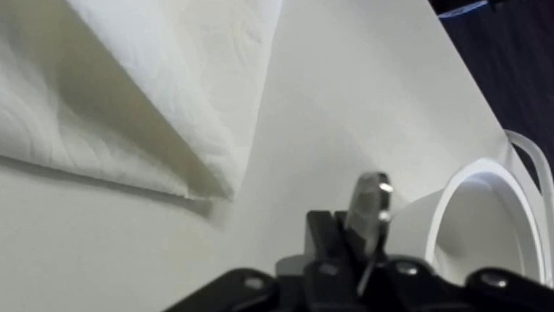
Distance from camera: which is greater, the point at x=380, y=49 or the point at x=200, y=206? point at x=380, y=49
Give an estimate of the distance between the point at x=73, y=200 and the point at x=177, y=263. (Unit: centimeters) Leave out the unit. 5.4
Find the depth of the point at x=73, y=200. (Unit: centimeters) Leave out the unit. 19.7
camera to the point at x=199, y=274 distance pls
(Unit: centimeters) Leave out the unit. 23.4
